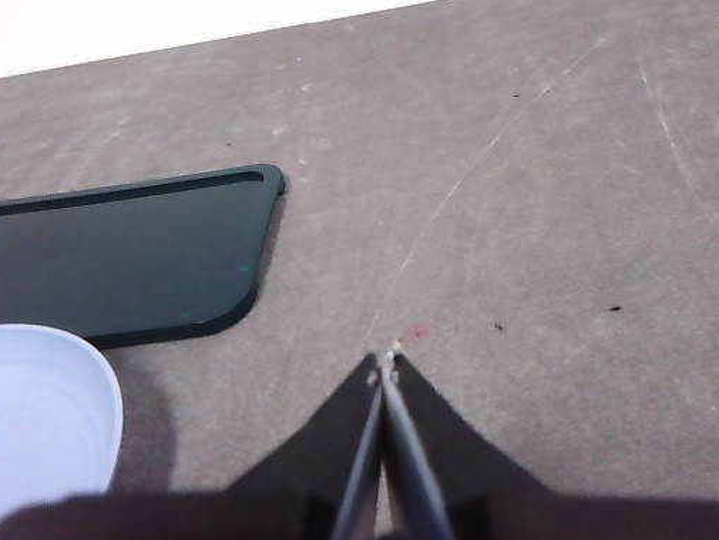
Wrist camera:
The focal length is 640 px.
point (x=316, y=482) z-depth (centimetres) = 8
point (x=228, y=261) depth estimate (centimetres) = 37
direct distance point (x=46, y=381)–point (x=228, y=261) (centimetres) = 11
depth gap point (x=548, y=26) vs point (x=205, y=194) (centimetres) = 15
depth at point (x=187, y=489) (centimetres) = 26
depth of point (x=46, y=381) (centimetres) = 31
